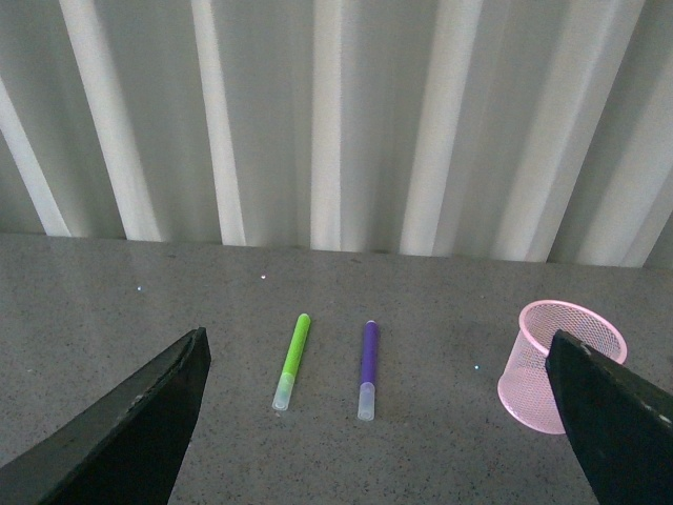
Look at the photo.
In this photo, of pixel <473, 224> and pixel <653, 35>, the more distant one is pixel <473, 224>.
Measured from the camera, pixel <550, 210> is 630 mm away.
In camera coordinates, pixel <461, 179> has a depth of 616 mm.
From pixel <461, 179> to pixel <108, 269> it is 533 mm.
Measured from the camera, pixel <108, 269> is 610 mm away.
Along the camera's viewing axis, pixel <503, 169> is 642 mm out.
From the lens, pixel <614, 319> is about 562 mm away.
